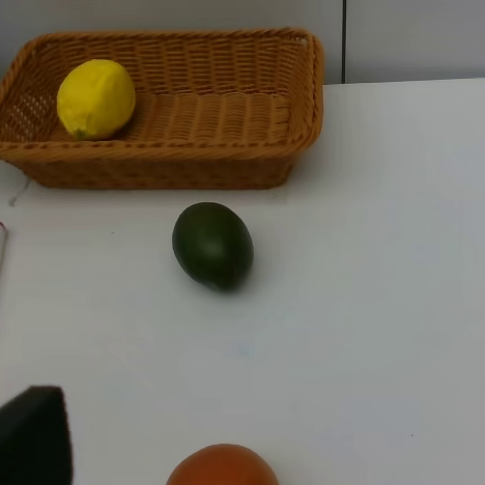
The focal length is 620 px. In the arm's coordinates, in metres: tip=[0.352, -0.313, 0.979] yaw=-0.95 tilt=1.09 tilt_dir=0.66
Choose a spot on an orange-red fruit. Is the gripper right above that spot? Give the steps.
Orange-red fruit: pixel (223, 475)
Spot straight below the gripper: below the picture
Gap right in the picture ≈ -0.054 m
Gap up in the picture ≈ 0.071 m
Picture right, in the arm's axes = (cos(yaw), sin(yaw)) = (cos(-0.95), sin(-0.95)) = (0.582, -0.813)
Picture up, in the arm's axes = (-sin(yaw), cos(yaw)) = (0.813, 0.582)
Move = gap right · picture right + gap up · picture up = -0.054 · (0.582, -0.813) + 0.071 · (0.813, 0.582) = (0.026, 0.085) m
Goal = tip + move = (0.352, -0.313) + (0.026, 0.085) = (0.378, -0.228) m
Length of the move = √(0.026² + 0.085²) = 0.089 m
Lined up (within 0.02 m)? 0.089 ≥ 0.02, so no
